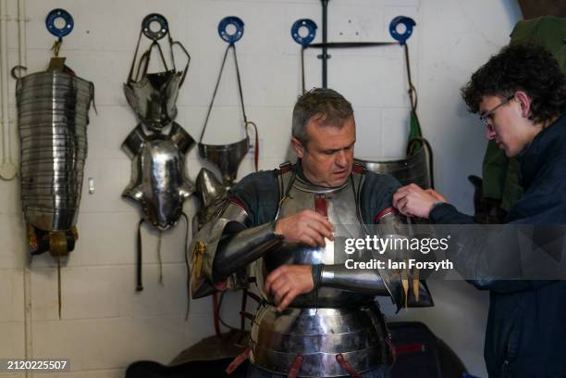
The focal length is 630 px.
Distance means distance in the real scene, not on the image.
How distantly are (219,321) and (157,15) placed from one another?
1.46 m

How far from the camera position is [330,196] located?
6.46ft

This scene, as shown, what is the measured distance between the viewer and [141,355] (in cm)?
298

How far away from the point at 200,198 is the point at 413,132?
3.45ft

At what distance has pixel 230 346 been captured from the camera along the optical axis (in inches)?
111

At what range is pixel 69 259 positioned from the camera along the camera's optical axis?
2.92 metres

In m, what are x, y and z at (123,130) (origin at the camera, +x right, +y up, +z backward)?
(-0.74, 0.27, -2.92)

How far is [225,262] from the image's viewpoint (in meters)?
1.84

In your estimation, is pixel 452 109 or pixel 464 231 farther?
pixel 452 109

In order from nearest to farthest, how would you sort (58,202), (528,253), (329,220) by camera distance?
(528,253), (329,220), (58,202)

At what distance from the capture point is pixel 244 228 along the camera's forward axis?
193 centimetres

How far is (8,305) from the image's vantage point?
9.48ft

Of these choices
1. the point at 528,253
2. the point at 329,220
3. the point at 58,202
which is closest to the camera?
the point at 528,253

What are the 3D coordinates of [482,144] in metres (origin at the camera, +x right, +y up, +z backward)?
(1.00, 0.22, -3.16)

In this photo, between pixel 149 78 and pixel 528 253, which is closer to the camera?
pixel 528 253

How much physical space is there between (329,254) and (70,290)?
5.01 feet

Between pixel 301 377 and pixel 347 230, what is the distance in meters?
0.46

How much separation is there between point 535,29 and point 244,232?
152cm

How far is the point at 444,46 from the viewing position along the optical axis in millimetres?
3109

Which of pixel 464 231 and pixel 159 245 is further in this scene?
pixel 159 245

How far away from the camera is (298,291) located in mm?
1792

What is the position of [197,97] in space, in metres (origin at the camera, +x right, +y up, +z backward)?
(-0.40, 0.42, -2.95)

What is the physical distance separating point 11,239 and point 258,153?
3.92 ft
